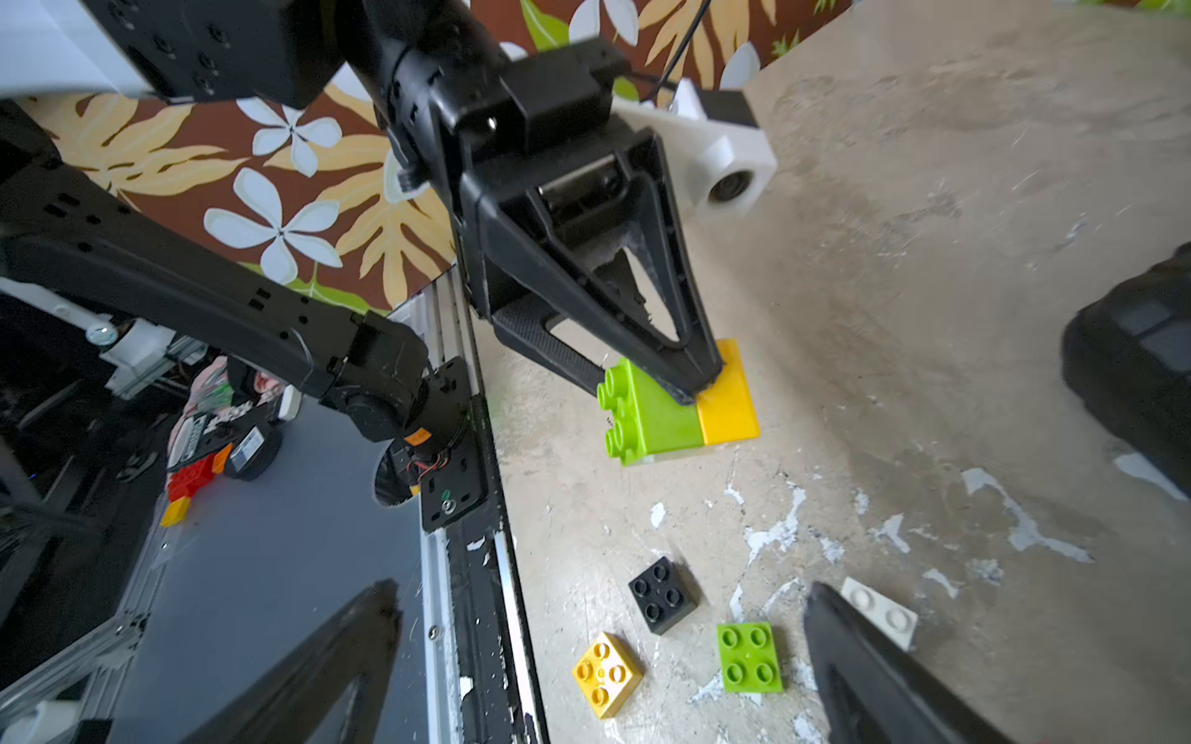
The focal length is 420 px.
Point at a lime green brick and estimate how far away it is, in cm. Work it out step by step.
Position in the image: (655, 427)
Edges: (635, 366), (658, 453)
Size in pixels = sqrt((658 - 635)^2 + (453 - 366)^2) = 90 px
True size ≈ 2.6 cm
Depth = focal length * true size / size in pixels = 420 * 2.6 / 90 = 12.1 cm
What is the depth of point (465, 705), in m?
0.313
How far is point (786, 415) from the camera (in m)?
0.322
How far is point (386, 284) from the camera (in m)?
0.655
